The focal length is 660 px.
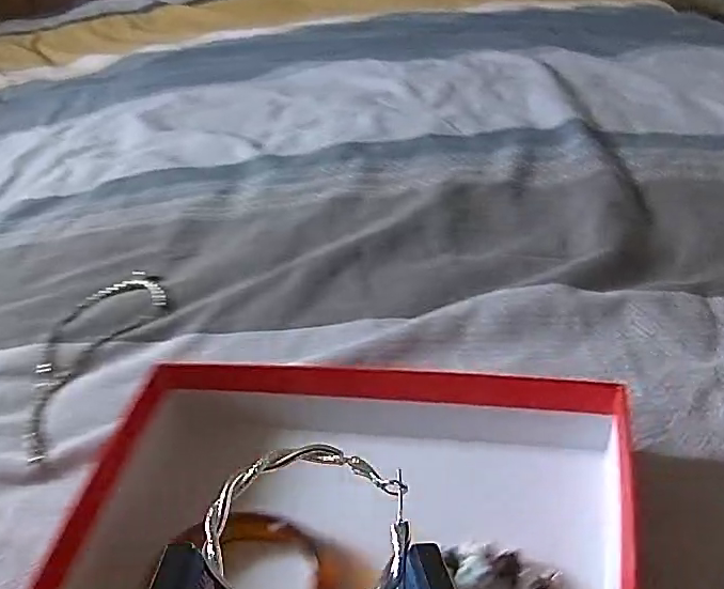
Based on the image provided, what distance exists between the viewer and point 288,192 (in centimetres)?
51.6

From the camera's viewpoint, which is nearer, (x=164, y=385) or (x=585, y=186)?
(x=164, y=385)

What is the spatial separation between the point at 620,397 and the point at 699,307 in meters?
0.126

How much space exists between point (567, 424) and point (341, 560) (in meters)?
0.107

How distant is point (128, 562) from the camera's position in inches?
9.61

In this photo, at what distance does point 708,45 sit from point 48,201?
866 millimetres

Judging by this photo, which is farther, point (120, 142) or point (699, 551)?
point (120, 142)

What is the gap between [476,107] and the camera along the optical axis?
0.630 meters

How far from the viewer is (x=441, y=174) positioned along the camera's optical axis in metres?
0.497

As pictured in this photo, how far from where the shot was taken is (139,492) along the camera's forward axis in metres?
0.268

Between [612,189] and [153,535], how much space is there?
36.3cm

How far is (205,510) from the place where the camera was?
265 mm

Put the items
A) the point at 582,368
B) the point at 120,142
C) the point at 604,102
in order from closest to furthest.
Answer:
the point at 582,368, the point at 604,102, the point at 120,142

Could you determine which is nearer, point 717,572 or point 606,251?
point 717,572

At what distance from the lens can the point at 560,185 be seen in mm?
458

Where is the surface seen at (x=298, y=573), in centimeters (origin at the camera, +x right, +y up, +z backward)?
(-2.3, -10.6, -23.5)

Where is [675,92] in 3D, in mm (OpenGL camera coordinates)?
(337, 226, -632)

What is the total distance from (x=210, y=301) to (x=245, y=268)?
3.8cm

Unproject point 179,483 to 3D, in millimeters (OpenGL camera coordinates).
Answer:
(-81, -84, -278)

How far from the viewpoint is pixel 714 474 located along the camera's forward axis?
0.240 m

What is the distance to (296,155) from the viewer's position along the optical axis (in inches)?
22.89

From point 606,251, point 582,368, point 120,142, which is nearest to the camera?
point 582,368

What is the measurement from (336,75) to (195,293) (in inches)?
19.13
